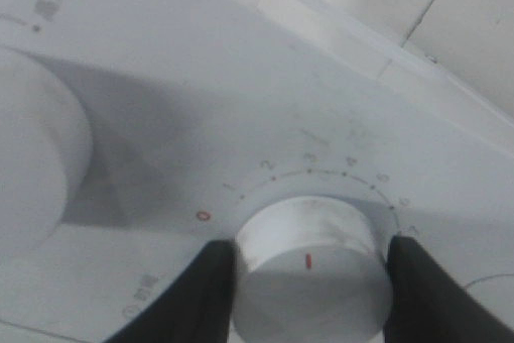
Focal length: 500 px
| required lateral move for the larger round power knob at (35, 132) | Left |
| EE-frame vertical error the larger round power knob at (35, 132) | Up by 4.4 cm |
